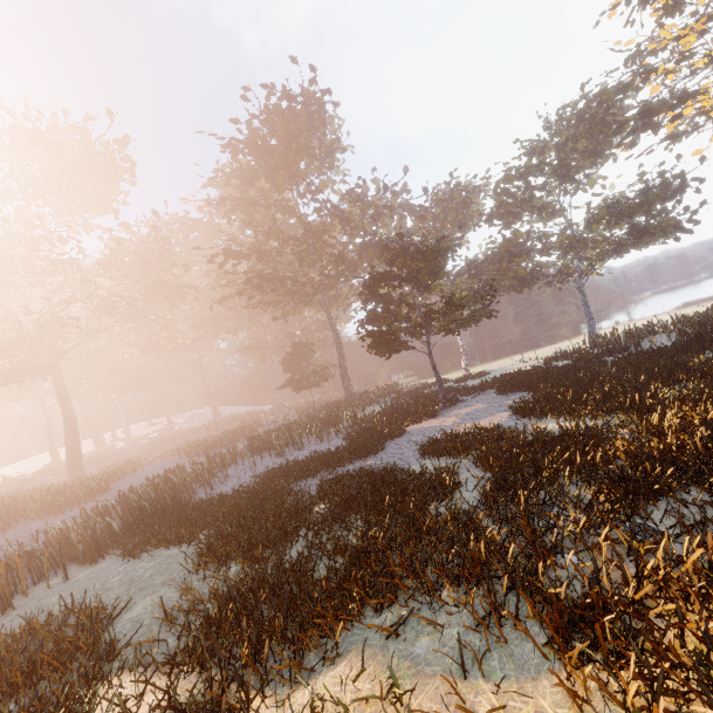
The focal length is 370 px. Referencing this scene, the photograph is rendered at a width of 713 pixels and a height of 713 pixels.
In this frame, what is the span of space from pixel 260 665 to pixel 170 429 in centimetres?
6766

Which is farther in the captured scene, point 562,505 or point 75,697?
point 562,505

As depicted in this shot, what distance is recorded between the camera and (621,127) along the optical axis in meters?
24.3

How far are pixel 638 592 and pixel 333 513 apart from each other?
18.6 feet

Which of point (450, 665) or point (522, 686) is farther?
point (450, 665)

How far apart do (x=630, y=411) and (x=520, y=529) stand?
20.5ft

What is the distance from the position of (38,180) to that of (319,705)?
159 ft

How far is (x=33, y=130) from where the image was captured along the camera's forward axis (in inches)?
1262

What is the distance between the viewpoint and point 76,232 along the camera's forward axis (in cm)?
3978

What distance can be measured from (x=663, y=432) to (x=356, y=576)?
6582 millimetres

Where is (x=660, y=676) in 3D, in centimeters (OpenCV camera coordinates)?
(214, 225, 259)

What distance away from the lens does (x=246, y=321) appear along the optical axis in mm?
53845

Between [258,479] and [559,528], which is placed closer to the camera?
[559,528]

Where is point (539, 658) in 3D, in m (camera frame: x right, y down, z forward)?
(1.73, 2.86, 3.49)

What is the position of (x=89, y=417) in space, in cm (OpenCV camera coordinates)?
(-4147, 951, 5829)

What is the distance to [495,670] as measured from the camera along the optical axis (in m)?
3.50

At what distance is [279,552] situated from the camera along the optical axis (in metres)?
6.84

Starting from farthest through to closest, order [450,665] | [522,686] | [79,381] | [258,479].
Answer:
1. [79,381]
2. [258,479]
3. [450,665]
4. [522,686]

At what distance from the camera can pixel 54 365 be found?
3309 centimetres

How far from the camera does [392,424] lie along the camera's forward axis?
16325 millimetres

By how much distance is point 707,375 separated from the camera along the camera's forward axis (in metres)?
10.3

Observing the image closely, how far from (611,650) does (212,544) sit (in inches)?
294

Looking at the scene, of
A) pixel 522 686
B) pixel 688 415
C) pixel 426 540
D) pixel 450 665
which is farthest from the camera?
pixel 688 415
